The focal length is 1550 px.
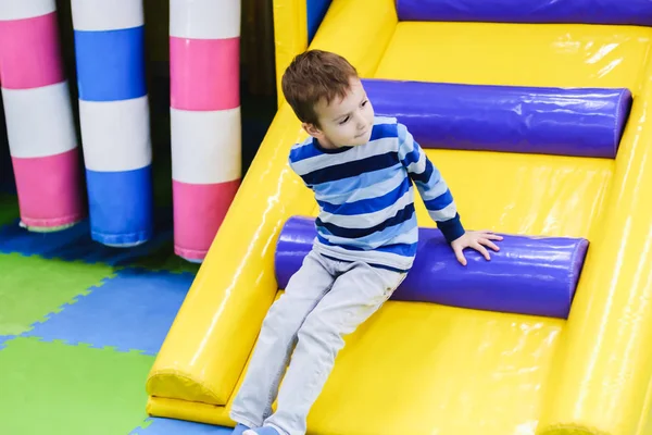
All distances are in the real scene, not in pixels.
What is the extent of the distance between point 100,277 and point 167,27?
332cm

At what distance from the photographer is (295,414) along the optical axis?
306cm

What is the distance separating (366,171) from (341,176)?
56mm

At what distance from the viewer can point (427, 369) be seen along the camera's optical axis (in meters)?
3.34

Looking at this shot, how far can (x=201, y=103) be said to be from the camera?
455 centimetres

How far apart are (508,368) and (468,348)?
0.11 meters

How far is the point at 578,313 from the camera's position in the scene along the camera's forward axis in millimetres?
3233

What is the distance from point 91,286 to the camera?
476 cm

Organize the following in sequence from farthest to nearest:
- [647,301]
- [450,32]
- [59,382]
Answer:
[450,32] > [59,382] > [647,301]

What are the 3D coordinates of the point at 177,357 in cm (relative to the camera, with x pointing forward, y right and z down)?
(345, -33, 31)

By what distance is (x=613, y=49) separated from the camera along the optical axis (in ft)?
14.5

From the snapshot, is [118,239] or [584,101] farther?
[118,239]

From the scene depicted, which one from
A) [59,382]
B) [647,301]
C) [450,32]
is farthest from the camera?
[450,32]

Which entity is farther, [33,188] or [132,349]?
[33,188]

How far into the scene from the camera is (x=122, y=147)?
486 cm

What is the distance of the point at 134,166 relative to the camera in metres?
4.92

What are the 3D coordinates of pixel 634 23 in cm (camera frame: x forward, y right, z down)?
(453, 90, -57)

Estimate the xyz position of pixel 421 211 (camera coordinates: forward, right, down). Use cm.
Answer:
(395, 24, -2)

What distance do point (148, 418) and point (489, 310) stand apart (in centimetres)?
81

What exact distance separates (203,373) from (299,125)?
1.11 m

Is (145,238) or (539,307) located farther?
(145,238)

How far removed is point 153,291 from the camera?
4664mm

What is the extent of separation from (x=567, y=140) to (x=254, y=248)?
832 millimetres
